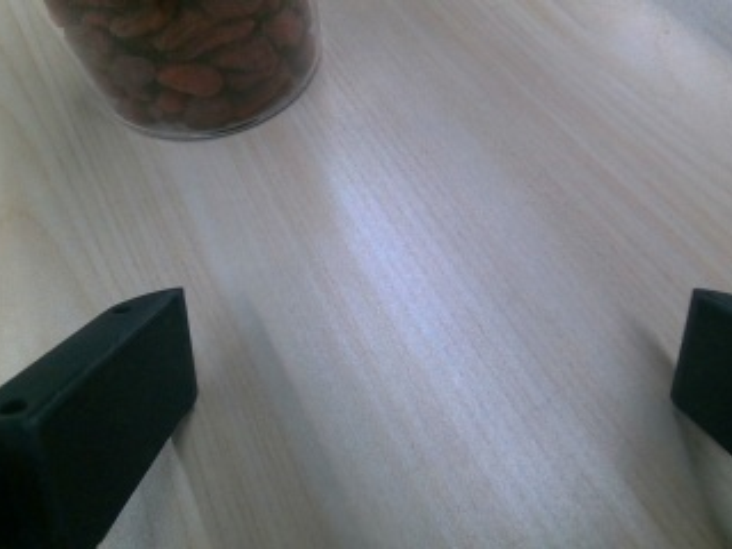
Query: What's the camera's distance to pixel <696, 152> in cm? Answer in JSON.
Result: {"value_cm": 16.2}
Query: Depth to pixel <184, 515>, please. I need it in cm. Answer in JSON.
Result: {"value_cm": 12.0}
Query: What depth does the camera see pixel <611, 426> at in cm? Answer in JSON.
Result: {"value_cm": 12.3}
